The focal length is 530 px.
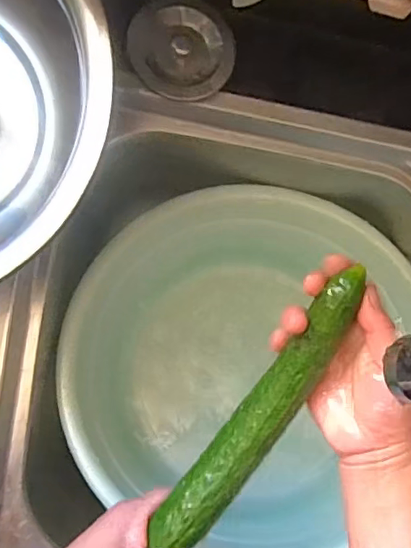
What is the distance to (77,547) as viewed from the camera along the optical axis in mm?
339

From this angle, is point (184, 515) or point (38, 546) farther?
point (38, 546)

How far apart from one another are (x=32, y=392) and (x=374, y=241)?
0.37m

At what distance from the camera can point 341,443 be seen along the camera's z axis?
34.4cm

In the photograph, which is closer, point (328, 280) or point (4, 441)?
point (328, 280)

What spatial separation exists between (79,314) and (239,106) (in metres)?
0.23

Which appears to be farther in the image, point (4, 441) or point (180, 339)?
point (180, 339)

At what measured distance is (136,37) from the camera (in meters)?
0.43

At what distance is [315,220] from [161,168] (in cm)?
17.2

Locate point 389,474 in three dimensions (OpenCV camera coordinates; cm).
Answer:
(11.9, 13.0, 33.0)

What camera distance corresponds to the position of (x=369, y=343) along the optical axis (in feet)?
1.11

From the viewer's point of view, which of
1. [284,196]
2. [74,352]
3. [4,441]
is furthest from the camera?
[284,196]

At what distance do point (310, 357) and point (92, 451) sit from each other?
9.70 inches

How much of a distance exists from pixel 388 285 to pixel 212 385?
228 mm

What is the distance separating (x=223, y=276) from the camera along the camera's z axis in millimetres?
606

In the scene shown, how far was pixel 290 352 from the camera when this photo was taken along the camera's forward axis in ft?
1.15

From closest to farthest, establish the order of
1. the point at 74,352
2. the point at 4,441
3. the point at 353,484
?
the point at 353,484
the point at 4,441
the point at 74,352

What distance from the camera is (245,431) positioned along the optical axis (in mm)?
351

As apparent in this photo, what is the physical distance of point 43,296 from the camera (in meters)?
0.45

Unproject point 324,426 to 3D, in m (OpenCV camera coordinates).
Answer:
(0.082, 0.105, 0.354)

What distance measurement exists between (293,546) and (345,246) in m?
0.31

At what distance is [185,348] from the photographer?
60.8 centimetres

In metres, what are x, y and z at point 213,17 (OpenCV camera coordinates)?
(0.008, -0.203, 0.451)
